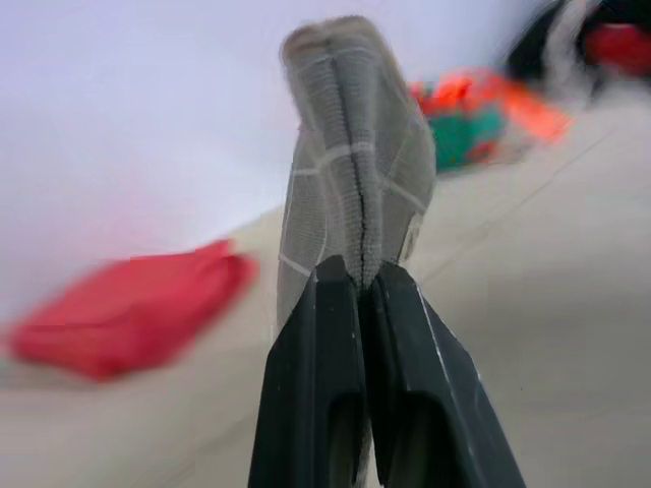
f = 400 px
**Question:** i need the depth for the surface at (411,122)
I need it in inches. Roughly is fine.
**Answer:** 4 in

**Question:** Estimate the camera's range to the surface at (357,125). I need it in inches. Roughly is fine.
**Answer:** 4 in

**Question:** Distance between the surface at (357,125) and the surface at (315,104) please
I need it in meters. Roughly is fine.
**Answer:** 0.01 m

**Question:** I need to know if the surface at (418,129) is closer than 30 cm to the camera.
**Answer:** yes

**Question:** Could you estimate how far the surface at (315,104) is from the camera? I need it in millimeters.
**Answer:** 93 mm

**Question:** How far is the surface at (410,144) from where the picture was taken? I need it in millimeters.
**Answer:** 113 mm

